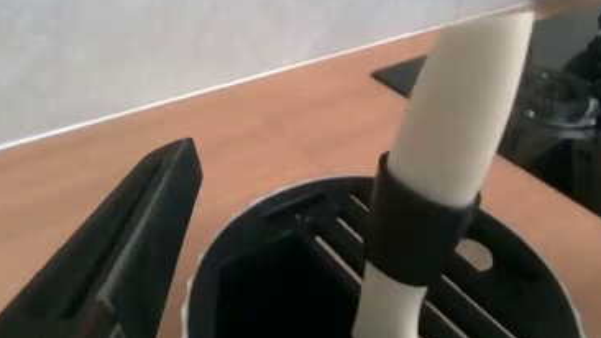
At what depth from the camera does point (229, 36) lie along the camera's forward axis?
640 mm

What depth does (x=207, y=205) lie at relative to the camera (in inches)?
19.35

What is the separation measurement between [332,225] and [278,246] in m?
0.02

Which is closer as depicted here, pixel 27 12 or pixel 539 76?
pixel 27 12

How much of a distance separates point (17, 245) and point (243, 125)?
0.26 meters

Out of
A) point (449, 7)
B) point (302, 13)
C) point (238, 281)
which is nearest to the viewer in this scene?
point (238, 281)

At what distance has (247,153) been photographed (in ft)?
1.86

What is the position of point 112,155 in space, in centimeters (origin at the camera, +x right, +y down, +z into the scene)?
(-18.4, -1.4, 54.8)

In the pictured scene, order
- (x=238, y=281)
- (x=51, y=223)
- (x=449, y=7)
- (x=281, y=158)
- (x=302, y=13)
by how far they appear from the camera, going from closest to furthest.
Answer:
(x=238, y=281) → (x=51, y=223) → (x=281, y=158) → (x=302, y=13) → (x=449, y=7)

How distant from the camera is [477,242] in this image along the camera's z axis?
0.20 m

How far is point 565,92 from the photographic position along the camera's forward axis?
68.8 centimetres

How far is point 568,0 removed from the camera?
3.452 feet

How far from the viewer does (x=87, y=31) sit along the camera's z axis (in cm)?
53.8

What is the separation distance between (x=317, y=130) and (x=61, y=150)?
0.26 m

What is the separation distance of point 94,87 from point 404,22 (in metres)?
0.47

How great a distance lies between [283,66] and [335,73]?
0.240 ft

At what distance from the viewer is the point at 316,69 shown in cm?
73.7

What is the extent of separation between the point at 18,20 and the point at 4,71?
50mm

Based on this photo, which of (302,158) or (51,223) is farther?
(302,158)

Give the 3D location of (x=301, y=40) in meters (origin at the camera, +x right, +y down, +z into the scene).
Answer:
(0.003, -0.171, 0.710)

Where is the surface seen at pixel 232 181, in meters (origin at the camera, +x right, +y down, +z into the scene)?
(-0.065, 0.011, 0.527)

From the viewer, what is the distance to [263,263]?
192mm
